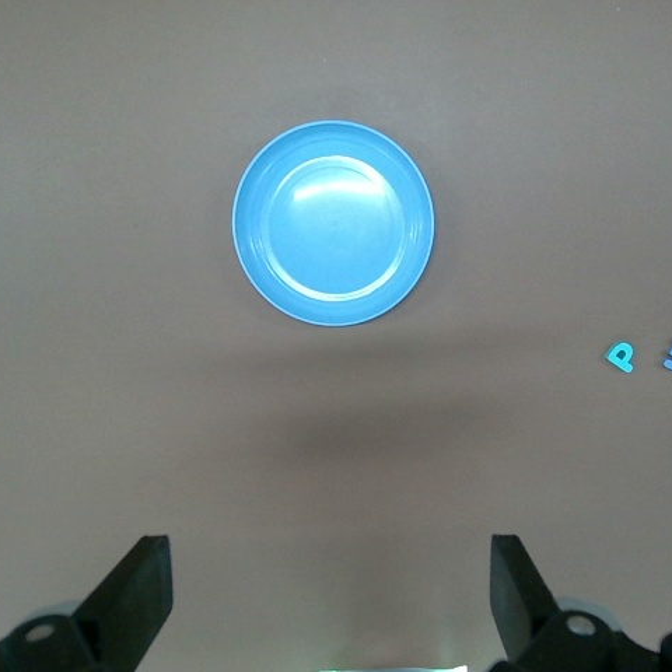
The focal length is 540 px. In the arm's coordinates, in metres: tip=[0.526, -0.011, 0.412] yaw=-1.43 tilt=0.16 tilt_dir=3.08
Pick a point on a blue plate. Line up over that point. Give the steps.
Blue plate: at (332, 216)
Going straight down, the gripper lands at: (368, 308)
Error right in the image: about -0.035 m
Error up in the image: about 0.092 m
Image right, in the arm's axes = (cos(yaw), sin(yaw)) = (cos(-1.43), sin(-1.43)) = (0.140, -0.990)
Image up, in the arm's axes = (-sin(yaw), cos(yaw)) = (0.990, 0.140)
Move = error right * image right + error up * image up = -0.035 * (0.140, -0.990) + 0.092 * (0.990, 0.140) = (0.086, 0.048) m
Target = tip + move = (0.526, -0.011) + (0.086, 0.048) = (0.612, 0.037) m
Length of the move = sqrt(0.086^2 + 0.048^2) = 0.098 m
Lined up before moving (within 0.02 m)? 0.098 >= 0.02, so no
